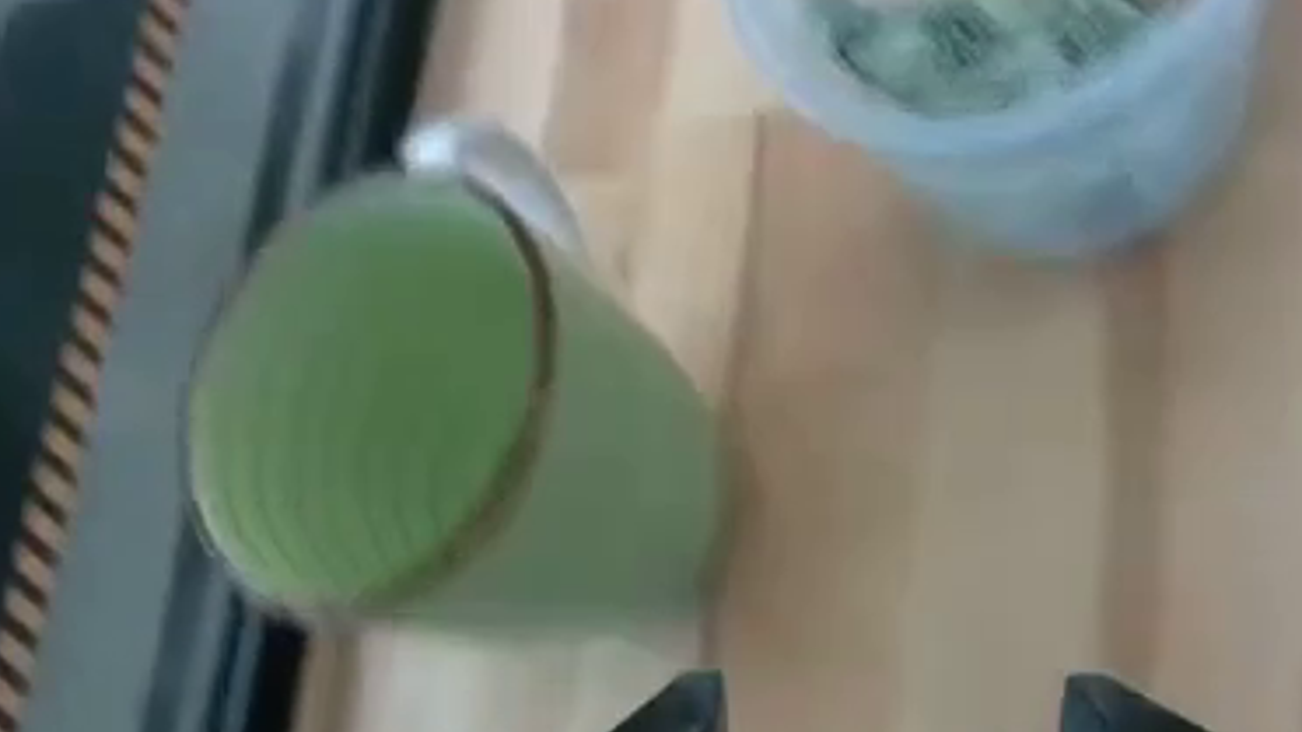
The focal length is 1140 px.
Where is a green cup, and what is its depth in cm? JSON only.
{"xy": [453, 450], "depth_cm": 23.9}
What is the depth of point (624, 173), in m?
0.327
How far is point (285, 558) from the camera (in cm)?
21.6
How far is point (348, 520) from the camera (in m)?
0.229
